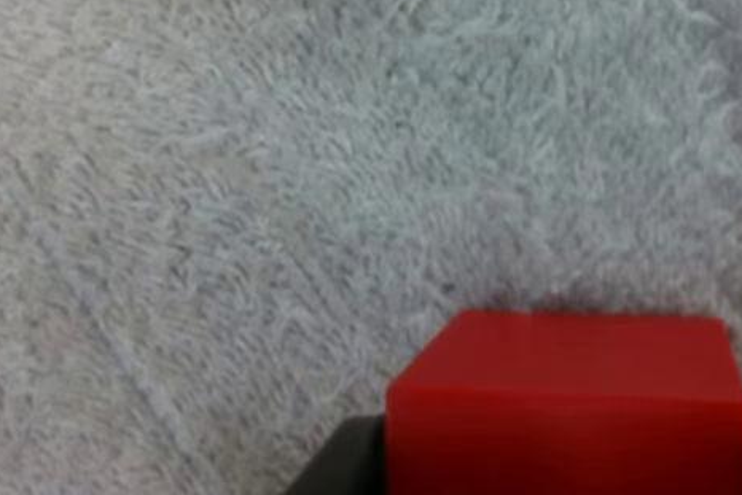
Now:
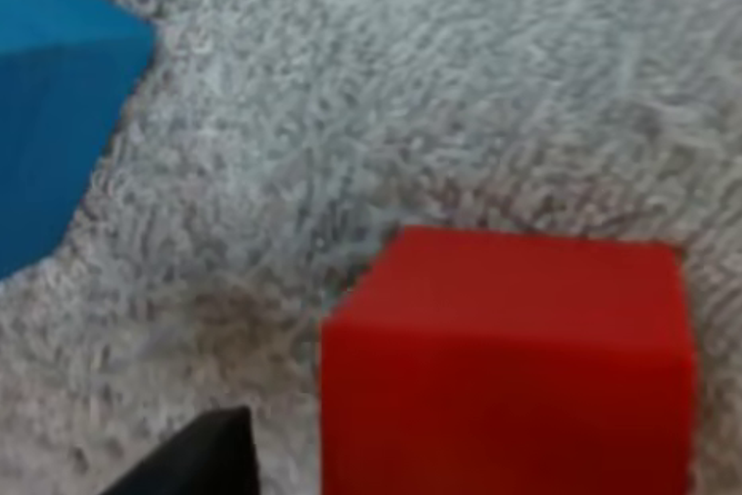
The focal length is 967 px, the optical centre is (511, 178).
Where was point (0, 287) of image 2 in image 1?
out of view
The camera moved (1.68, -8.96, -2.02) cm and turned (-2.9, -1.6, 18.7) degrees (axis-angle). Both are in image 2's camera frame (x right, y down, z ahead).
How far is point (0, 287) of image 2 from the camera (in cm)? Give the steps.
Match in image 1: out of view, so can't triangulate
Depth ≈ 15.2 cm
